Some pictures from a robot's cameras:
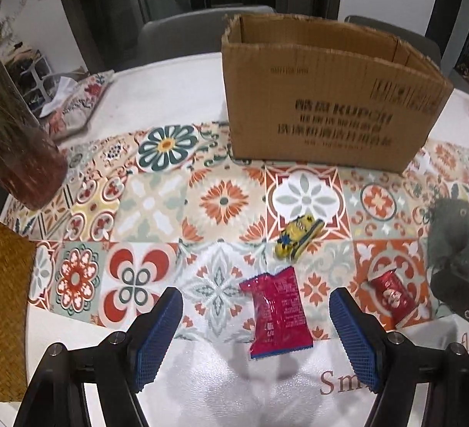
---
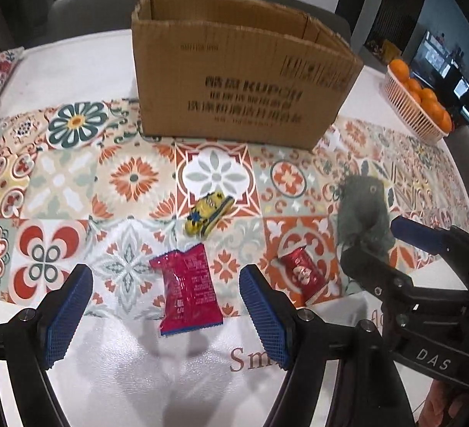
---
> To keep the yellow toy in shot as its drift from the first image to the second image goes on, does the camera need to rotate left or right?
left
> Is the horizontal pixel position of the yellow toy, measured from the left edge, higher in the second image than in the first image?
no
